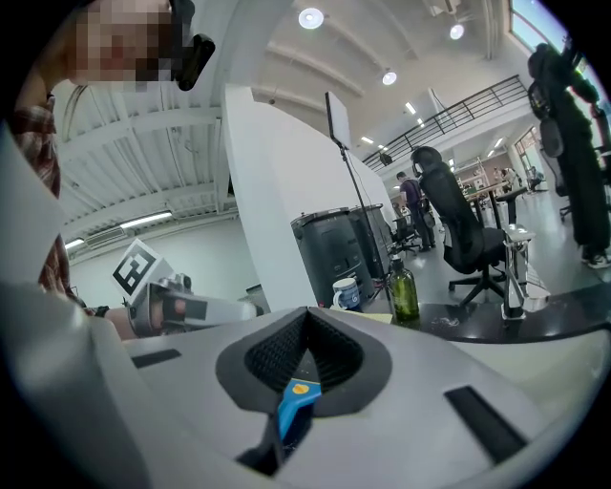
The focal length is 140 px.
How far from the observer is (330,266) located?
3.782ft

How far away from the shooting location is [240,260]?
400.1 cm

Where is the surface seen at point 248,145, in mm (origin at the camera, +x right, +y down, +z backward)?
(-387, -632, -814)

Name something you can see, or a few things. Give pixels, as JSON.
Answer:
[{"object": "blue handle", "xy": [291, 406]}]

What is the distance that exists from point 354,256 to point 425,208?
1956mm

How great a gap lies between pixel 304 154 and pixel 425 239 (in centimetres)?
266.8

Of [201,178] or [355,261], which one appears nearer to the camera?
[355,261]

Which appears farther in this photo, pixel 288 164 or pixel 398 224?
pixel 398 224

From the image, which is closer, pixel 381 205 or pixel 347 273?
pixel 347 273

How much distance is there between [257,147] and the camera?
845 mm

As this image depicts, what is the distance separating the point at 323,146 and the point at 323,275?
2.71 meters

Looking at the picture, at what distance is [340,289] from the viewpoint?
0.43m

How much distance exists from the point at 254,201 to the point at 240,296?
385.0 centimetres

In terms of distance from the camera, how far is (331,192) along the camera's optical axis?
2382mm

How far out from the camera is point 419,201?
6.856ft

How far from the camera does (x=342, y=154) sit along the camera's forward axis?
3.022ft

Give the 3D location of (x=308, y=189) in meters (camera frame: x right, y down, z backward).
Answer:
(0.024, -0.785, -2.118)

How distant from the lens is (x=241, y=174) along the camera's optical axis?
0.76 meters
